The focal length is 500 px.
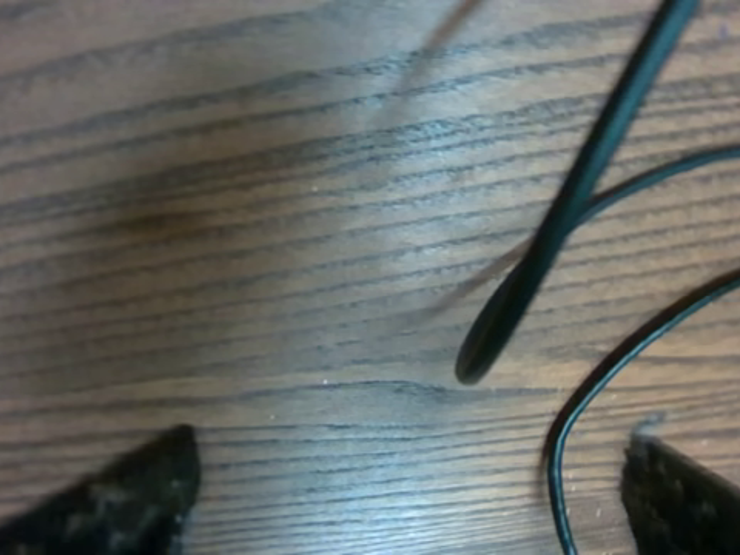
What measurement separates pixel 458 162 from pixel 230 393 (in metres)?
0.097

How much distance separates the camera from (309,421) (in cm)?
15.9

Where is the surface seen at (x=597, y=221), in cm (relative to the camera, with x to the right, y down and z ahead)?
(7.3, -1.8, 15.5)

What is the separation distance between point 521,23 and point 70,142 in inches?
4.96

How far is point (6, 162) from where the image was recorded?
135 millimetres

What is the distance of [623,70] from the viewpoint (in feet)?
0.475

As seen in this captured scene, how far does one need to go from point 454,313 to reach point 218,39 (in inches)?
3.97

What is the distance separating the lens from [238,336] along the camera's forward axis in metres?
0.151

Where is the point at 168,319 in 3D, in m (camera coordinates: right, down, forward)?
(-0.057, 0.012, 0.148)

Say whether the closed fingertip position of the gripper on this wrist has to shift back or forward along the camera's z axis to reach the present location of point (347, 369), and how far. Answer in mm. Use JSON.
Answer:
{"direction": "forward", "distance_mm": 62}

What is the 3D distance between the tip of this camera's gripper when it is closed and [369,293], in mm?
65

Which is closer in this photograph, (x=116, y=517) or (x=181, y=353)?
(x=116, y=517)

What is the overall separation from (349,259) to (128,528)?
0.294ft

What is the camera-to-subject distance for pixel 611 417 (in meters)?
0.171

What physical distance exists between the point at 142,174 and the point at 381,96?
0.068m

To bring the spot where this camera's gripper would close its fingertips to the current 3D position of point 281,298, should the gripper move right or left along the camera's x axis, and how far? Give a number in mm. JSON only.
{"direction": "left", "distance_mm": 34}

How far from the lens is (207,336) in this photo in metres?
0.150

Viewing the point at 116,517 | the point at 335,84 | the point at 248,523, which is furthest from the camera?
the point at 248,523

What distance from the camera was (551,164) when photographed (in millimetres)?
149

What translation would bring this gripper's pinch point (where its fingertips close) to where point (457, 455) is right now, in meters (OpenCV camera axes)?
(0.021, 0.026, 0.073)

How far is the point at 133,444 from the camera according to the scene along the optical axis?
0.509ft

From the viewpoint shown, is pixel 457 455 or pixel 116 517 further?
pixel 457 455

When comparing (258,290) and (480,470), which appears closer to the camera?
(258,290)

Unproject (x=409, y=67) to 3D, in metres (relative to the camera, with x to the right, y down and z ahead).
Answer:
(0.011, -0.059, 0.139)

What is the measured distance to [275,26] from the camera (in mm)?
134

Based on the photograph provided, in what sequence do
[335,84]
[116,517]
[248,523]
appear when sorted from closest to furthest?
[116,517] → [335,84] → [248,523]

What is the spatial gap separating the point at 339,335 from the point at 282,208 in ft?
0.135
